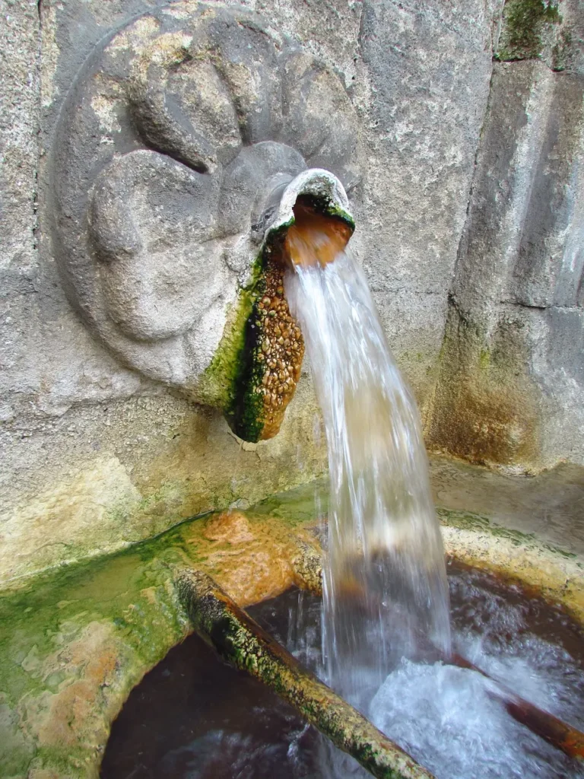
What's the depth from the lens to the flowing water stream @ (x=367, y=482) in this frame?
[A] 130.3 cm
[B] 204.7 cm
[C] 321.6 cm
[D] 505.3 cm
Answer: [A] 130.3 cm
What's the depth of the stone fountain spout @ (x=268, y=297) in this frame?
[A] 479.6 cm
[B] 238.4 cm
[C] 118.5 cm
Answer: [C] 118.5 cm
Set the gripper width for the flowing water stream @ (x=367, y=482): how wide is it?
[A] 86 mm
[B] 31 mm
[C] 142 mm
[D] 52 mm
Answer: [C] 142 mm
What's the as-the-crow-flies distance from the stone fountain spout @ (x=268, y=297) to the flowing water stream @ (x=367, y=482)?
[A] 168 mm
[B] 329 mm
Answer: [B] 329 mm
